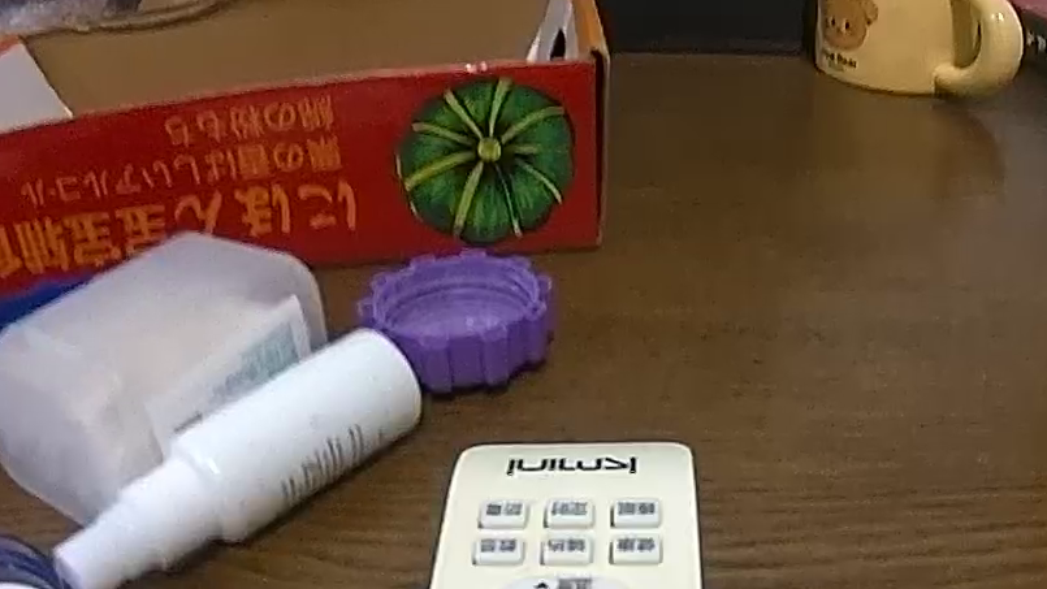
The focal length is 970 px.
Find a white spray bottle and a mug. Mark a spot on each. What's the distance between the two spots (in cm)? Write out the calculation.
White spray bottle: pixel (256, 458), depth: about 21.4 cm
Mug: pixel (907, 35), depth: about 48.0 cm
Difference in the image plane: about 34.2 cm
Depth difference = 48.0 - 21.4 = 26.6 cm
Straight-line distance = sqrt(difference in the image plane^2 + depth difference^2) = sqrt(34.2^2 + 26.6^2) = 43.3 cm
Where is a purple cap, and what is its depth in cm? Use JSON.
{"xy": [461, 317], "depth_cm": 26.3}
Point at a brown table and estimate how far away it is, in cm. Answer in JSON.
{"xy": [1011, 523], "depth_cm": 21.7}
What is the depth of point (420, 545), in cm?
22.0
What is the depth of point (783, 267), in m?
0.327
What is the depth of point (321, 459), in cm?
22.5
